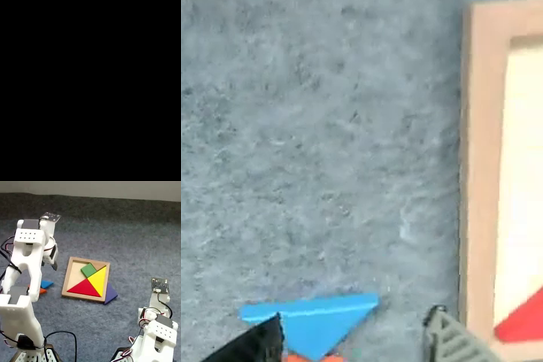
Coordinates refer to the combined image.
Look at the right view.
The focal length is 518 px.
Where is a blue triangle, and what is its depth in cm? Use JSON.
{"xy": [312, 314], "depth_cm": 17.6}
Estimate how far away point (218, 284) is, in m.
0.18
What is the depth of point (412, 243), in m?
0.17
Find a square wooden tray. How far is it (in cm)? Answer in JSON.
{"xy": [479, 165], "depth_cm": 15.3}
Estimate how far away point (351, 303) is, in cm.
17.6
